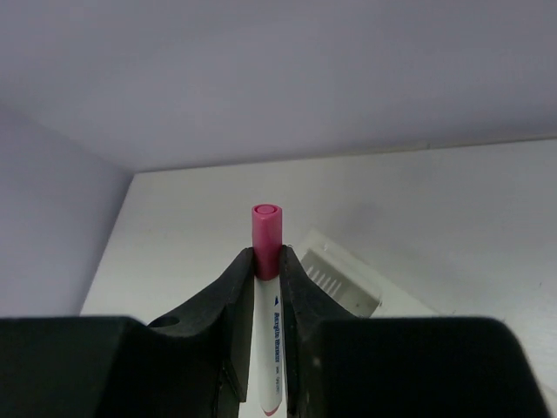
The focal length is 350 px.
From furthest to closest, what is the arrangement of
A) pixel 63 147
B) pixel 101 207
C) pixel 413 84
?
pixel 101 207
pixel 63 147
pixel 413 84

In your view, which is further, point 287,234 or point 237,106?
point 287,234

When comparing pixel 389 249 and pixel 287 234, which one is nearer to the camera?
pixel 389 249

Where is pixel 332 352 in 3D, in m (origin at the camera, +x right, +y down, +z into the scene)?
(0.005, 0.013, 0.031)

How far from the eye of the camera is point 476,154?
369 millimetres

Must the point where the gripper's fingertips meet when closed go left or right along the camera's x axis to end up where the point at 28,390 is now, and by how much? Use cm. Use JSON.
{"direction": "left", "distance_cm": 1.7}

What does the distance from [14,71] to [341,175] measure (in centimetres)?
47.9

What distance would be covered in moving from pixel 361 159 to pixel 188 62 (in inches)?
9.43

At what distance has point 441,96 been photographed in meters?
0.331

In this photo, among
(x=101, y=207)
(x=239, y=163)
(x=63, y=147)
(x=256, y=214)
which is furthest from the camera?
(x=101, y=207)

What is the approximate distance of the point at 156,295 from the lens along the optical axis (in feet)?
1.838

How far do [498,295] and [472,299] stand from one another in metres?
0.022

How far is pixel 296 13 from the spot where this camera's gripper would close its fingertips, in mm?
228

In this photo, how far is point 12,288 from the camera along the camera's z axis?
59.8 centimetres

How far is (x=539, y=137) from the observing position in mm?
341

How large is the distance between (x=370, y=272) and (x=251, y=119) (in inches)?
11.14

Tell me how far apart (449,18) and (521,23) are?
49 mm

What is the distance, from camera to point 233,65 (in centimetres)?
36.2

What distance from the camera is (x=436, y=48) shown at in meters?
0.282

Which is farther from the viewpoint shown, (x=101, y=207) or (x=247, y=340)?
(x=101, y=207)

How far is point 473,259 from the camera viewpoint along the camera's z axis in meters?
0.330

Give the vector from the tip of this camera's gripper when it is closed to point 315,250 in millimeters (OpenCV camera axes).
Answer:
(34, 12, 130)

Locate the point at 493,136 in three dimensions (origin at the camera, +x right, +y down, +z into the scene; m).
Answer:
(0.227, -0.080, 0.363)

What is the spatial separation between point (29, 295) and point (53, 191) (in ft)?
0.641

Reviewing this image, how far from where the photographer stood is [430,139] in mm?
397

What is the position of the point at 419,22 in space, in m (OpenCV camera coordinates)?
(0.108, -0.147, 0.264)

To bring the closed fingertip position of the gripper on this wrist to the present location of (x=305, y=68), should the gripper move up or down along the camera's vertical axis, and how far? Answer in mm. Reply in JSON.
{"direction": "up", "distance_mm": 161}
